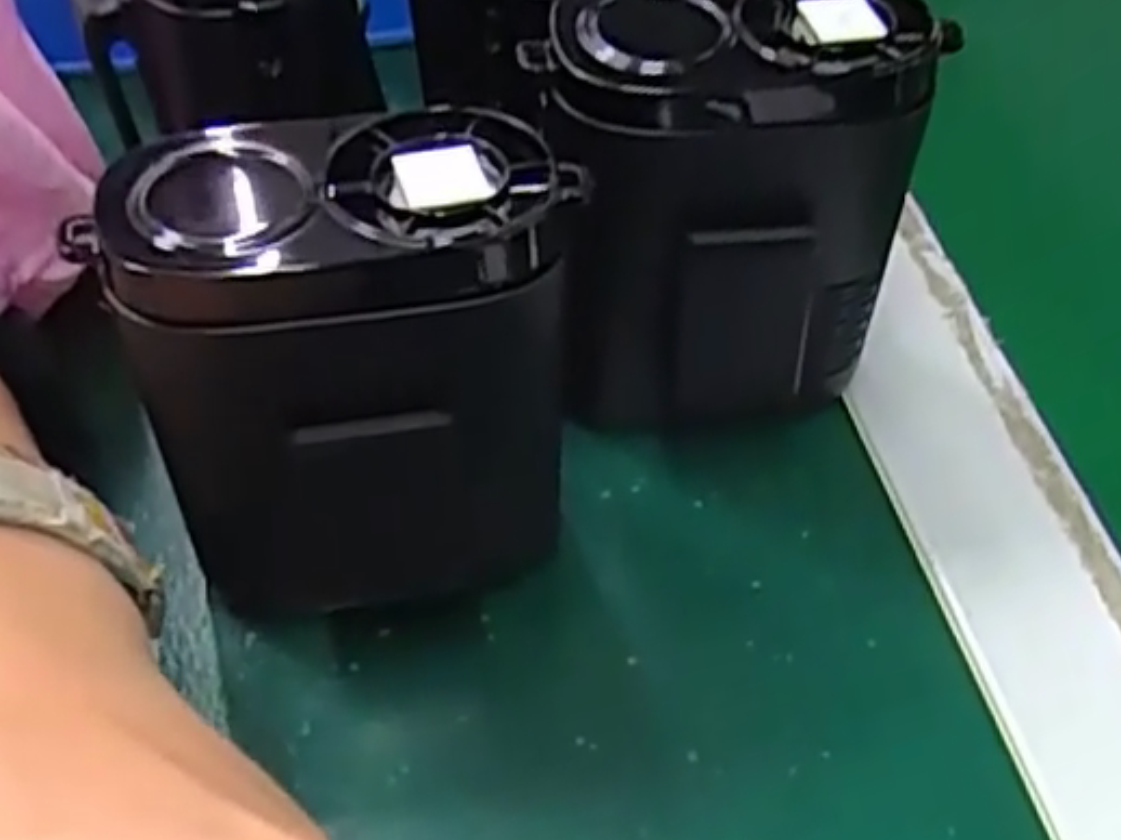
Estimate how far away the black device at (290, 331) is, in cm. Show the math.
Edges: (60, 240), (564, 240)
Actual size ≈ 8.3 cm
Apparent size = 564 - 60 = 504 px
Focal length ≈ 1290 px
Depth = focal length × actual size / apparent size = 1290 × 8.3 / 504 = 21.2 cm
